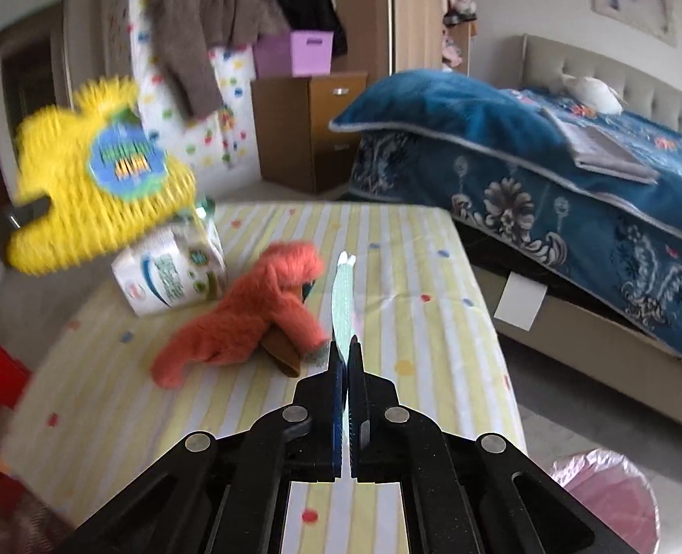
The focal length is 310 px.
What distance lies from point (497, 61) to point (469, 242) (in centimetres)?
219.9

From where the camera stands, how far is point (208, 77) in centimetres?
102.6

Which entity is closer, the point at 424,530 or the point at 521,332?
the point at 424,530

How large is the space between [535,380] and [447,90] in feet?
2.258

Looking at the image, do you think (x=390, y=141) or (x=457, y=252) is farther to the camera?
(x=390, y=141)

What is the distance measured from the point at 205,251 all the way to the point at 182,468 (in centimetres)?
23.1

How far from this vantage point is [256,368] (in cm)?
22.6

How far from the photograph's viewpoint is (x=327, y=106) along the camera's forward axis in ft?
4.165

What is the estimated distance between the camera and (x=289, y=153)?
1.452 m

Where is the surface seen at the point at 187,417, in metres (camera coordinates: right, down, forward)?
(-0.111, 0.101, 0.188)

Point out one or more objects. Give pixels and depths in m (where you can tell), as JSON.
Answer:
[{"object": "pale green paper mask", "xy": [342, 297]}, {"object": "orange knitted glove", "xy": [250, 317], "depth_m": 0.226}, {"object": "white milk carton", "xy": [170, 272], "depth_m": 0.261}, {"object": "pink-lined bin", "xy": [607, 503]}, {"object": "striped table", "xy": [406, 257], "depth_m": 0.338}]

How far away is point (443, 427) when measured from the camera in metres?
0.183

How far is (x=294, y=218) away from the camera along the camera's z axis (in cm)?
42.0

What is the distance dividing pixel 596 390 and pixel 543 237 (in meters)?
0.531

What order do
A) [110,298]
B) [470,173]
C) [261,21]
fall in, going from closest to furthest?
[110,298] → [470,173] → [261,21]

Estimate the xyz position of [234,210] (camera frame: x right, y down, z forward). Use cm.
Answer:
(-16.3, -10.2, 44.9)

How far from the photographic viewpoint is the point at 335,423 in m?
0.079

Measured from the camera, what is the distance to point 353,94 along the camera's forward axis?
133.9cm
